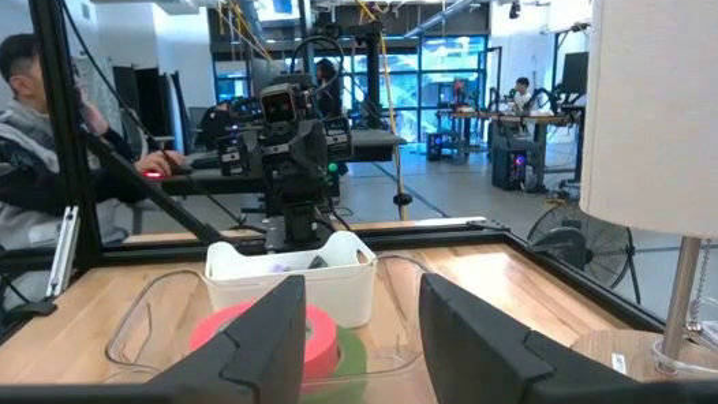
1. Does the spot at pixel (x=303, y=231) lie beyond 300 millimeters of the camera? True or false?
True.
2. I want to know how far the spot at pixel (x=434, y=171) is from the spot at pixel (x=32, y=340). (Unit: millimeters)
Approx. 5074 millimeters.
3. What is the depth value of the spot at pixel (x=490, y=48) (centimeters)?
Approx. 522.2 centimeters.
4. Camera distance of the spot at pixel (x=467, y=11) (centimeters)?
Approx. 521.5 centimeters.
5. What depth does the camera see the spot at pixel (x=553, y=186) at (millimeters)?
Approx. 5126 millimeters.
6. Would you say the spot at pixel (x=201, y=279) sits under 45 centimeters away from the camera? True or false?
False.
